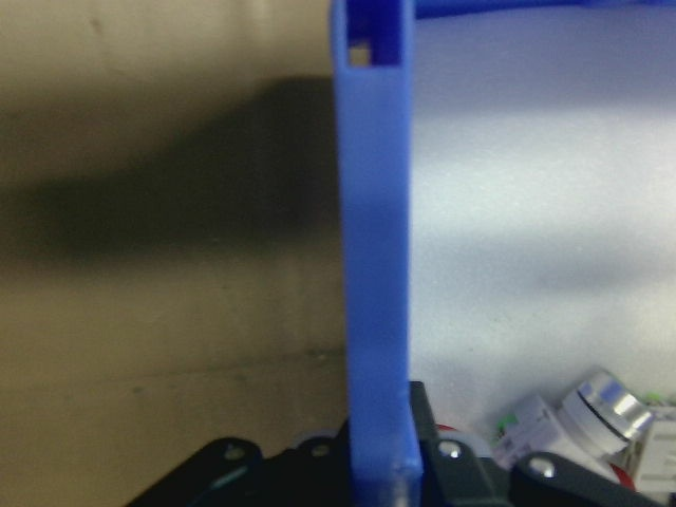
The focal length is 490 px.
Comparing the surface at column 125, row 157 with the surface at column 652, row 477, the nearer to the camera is the surface at column 125, row 157.
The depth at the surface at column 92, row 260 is 26 cm.
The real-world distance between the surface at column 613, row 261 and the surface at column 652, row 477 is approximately 14 cm.
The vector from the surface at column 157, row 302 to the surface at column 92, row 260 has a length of 4 cm.
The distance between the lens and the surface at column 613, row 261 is 28 cm.
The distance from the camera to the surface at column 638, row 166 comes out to 26 cm.
